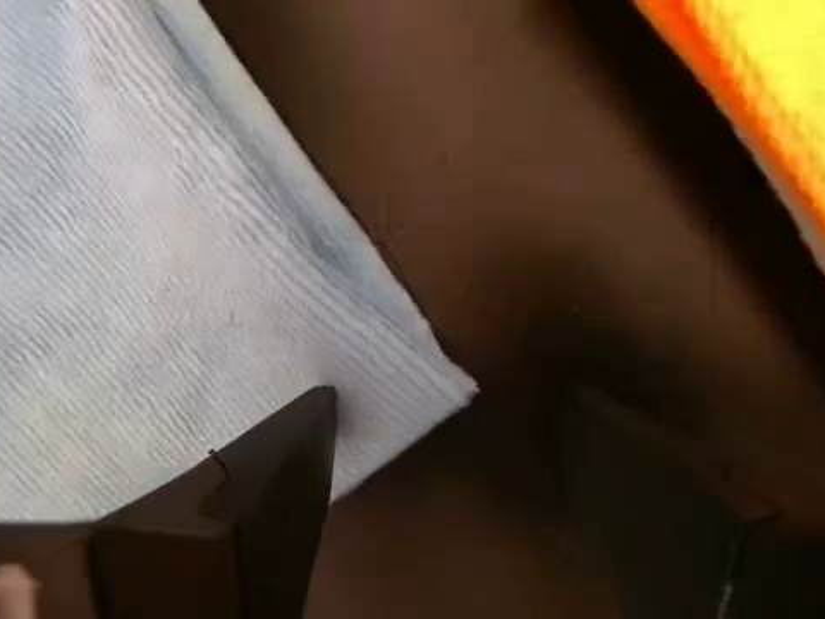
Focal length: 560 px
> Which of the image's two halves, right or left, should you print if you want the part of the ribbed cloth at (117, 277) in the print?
left
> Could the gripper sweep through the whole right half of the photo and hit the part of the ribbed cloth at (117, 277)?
no
